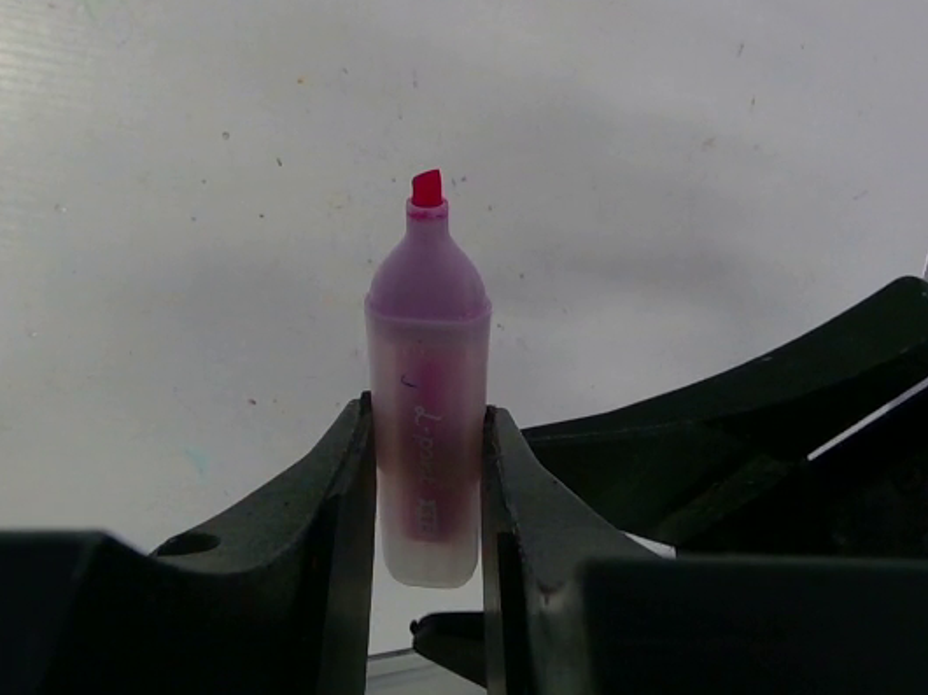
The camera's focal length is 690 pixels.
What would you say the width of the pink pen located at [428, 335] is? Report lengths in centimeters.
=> 2.2 centimeters.
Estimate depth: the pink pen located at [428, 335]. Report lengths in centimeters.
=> 12.5 centimeters.
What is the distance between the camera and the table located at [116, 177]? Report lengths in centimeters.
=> 29.0 centimeters.
